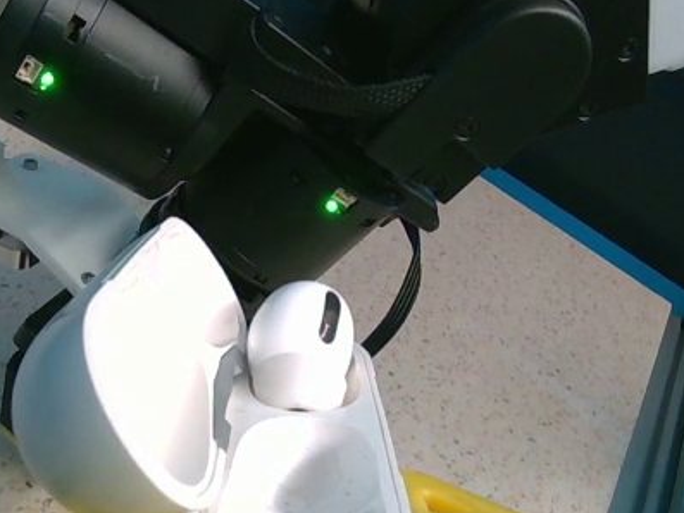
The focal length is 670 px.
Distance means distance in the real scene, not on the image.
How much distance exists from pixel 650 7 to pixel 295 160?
0.313ft

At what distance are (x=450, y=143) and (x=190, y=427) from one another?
0.121 metres

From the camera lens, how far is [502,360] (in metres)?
0.494

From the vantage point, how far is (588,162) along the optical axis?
28.87 inches

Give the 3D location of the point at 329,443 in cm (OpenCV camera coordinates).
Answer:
(-0.1, 2.1, 7.4)

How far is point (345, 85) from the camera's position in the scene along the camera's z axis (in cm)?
16.2

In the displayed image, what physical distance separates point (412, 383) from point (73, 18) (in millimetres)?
332

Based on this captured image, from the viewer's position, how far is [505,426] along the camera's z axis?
1.449 ft

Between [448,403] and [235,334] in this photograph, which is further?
[448,403]

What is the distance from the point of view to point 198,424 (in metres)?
0.067

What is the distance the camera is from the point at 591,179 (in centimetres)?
73.7

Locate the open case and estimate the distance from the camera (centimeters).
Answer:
(305, 501), 6.6 centimeters

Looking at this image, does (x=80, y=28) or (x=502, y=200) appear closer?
(x=80, y=28)

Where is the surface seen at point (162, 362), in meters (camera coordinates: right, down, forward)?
(-0.018, 0.011, 0.068)

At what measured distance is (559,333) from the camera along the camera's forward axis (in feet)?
1.804

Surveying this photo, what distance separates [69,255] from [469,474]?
270 mm

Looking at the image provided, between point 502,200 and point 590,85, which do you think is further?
point 502,200

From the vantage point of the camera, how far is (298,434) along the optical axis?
7.4 cm
